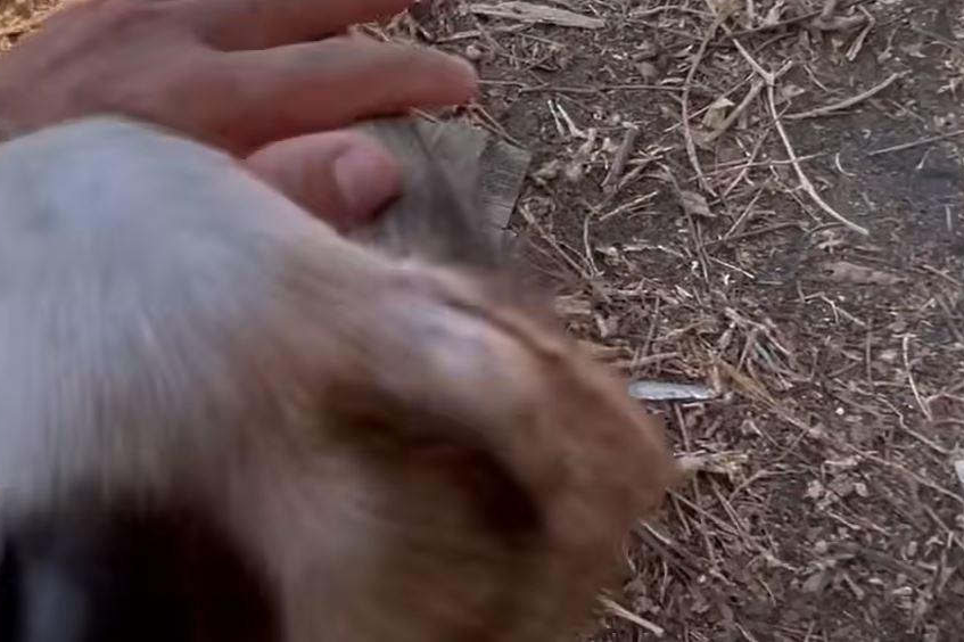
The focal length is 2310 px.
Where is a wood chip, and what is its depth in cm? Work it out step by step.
Position in the image: (536, 15)
Opposite edges: (467, 6), (607, 23)
Apparent span = sqrt((607 - 467)**2 + (23 - 6)**2) = 141 px
Physical span ~ 5.0 cm
Distance from the camera = focal length * physical span / apparent span = 2310 * 5.0 / 141 = 81.9 cm
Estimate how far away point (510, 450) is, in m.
0.47
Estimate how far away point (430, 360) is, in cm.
46.7
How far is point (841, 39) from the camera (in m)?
0.80
